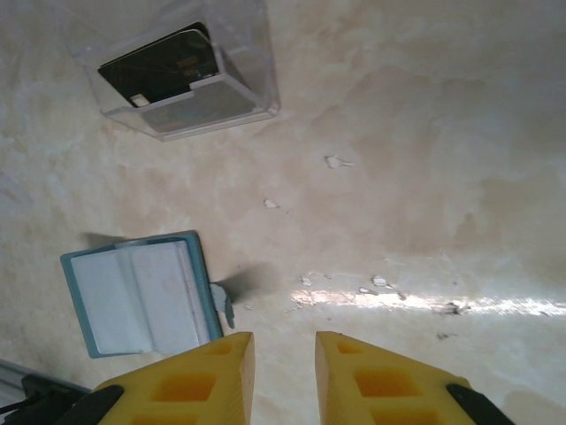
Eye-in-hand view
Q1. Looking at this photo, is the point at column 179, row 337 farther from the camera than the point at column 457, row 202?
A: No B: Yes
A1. B

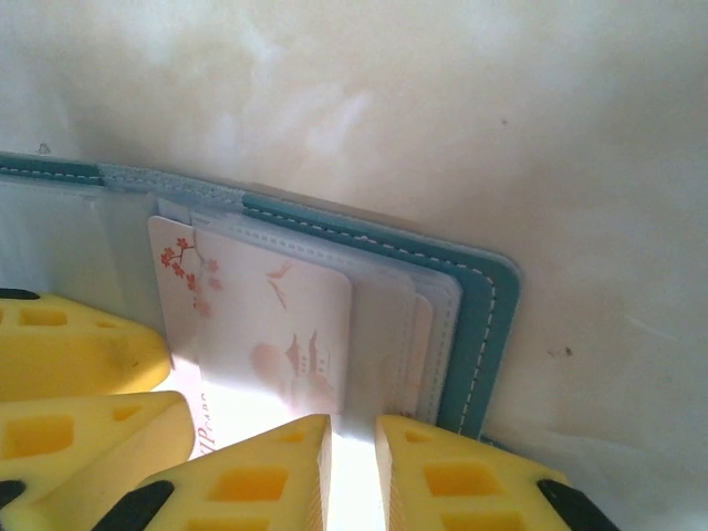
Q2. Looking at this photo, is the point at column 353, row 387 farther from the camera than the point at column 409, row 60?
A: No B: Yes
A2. B

